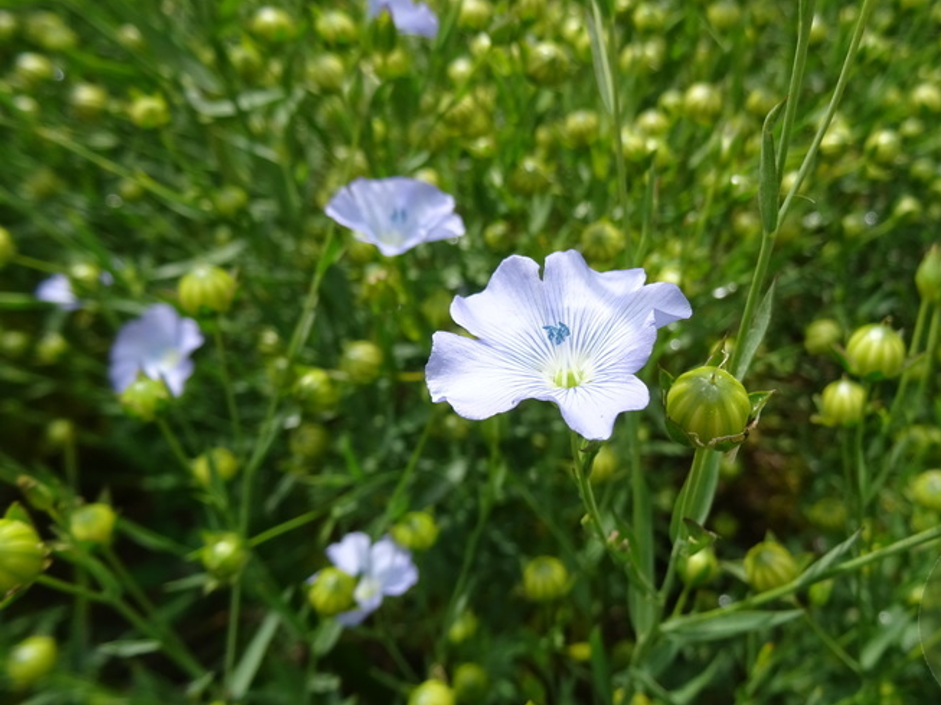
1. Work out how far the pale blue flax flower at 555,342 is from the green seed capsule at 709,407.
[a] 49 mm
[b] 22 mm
[b]
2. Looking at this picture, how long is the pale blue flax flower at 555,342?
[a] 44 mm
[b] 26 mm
[b]
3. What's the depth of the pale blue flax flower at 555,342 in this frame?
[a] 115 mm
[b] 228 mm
[a]
